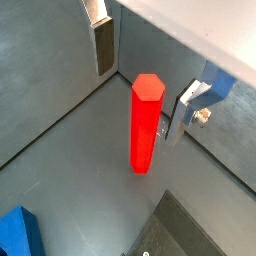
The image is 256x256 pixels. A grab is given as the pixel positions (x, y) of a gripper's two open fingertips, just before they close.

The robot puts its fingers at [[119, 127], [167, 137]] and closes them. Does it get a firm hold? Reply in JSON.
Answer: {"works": false, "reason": "slips"}

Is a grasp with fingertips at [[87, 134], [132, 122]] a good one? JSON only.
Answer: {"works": false, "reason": "finger_hits_object"}

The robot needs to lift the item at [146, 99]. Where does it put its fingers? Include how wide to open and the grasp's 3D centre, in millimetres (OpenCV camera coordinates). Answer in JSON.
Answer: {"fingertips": [[123, 106], [168, 114]], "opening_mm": 62, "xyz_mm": [28, -19, 215]}

